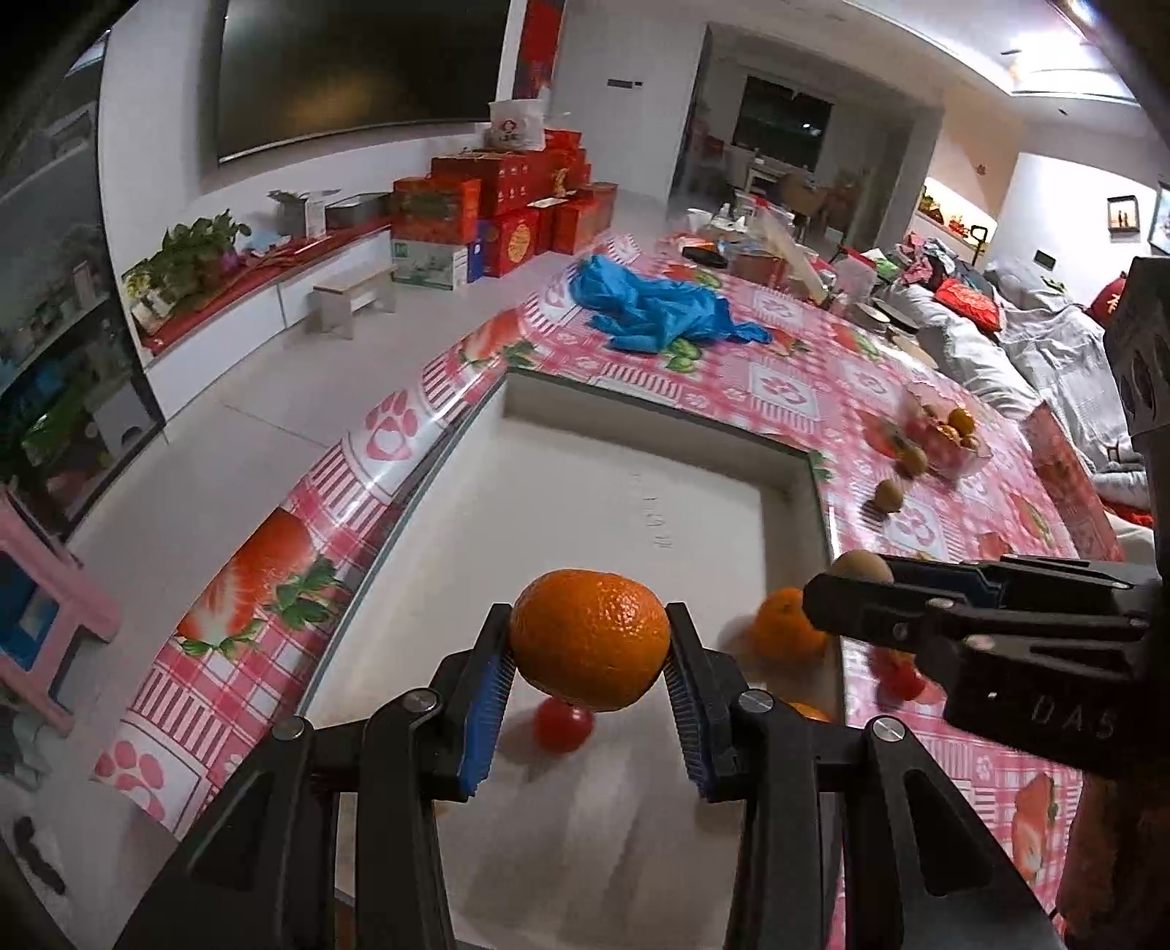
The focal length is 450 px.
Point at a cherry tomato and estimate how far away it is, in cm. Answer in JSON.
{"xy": [562, 727], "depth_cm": 15.4}
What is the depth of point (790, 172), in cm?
359.5
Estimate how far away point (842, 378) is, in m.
0.450
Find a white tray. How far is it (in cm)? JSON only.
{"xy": [599, 845], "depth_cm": 13.8}
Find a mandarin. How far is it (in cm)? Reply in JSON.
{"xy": [591, 638], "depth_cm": 9.2}
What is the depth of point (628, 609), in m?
0.097
